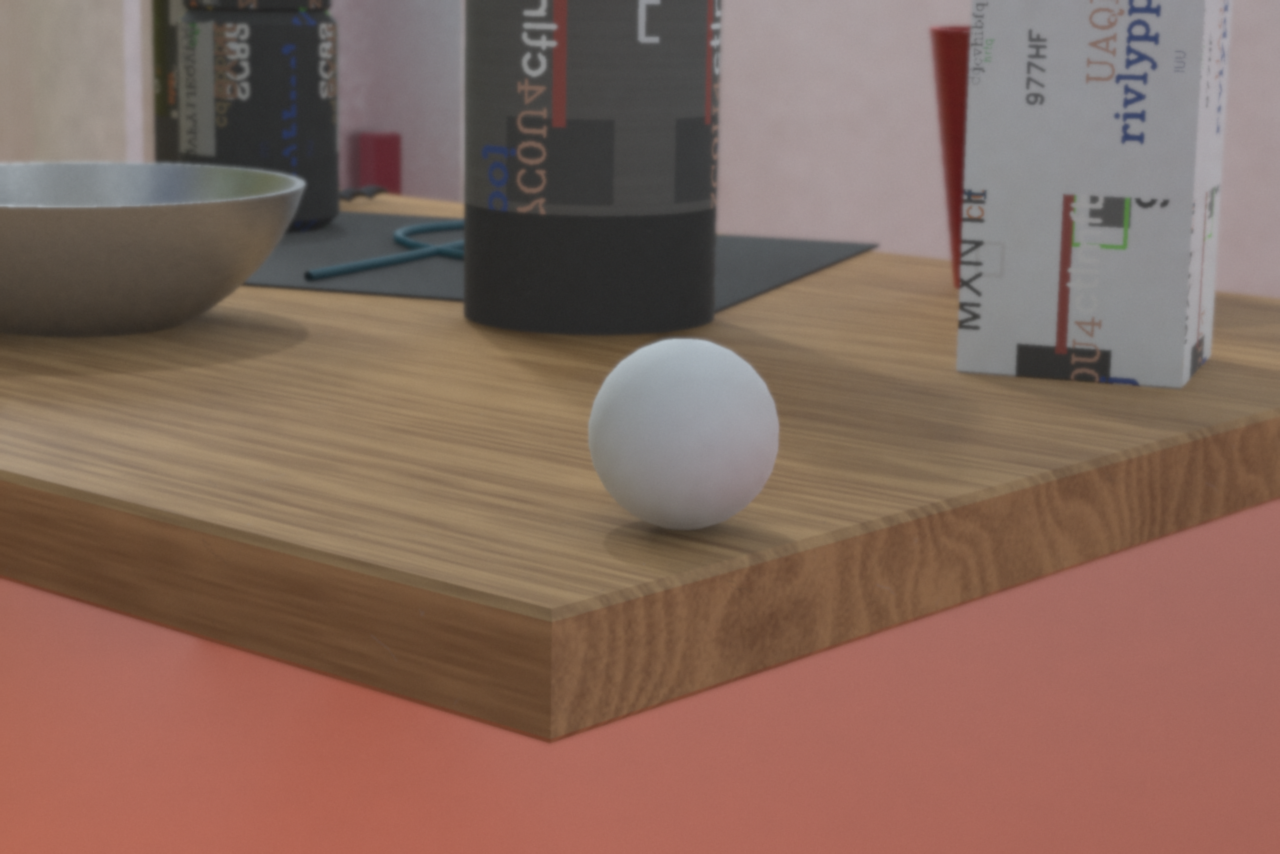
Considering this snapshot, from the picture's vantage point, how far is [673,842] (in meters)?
2.256

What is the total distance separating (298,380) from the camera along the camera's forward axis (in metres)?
0.757

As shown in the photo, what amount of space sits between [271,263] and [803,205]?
3507mm

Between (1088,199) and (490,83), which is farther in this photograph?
(490,83)

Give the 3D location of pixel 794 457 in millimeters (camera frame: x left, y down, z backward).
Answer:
(-40, 8, -658)

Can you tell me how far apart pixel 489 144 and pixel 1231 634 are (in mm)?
2273

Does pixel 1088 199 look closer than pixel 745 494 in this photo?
No

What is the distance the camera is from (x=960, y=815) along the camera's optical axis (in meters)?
2.338

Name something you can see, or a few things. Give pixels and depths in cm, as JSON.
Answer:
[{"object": "jar", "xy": [263, 94], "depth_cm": 108.2}]

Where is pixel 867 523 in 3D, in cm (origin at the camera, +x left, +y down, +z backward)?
(-5.3, 2.3, -58.7)

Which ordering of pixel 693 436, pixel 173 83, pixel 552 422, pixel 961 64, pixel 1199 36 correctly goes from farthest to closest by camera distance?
1. pixel 173 83
2. pixel 961 64
3. pixel 1199 36
4. pixel 552 422
5. pixel 693 436

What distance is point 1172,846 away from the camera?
2.267m

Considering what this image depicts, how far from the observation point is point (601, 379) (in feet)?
2.517

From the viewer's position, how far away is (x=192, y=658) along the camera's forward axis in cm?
279.4

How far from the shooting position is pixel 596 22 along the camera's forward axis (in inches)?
32.30

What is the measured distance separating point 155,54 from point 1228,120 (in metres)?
3.341

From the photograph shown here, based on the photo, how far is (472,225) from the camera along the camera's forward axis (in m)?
0.859

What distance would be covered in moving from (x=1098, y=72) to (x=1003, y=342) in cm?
8.8
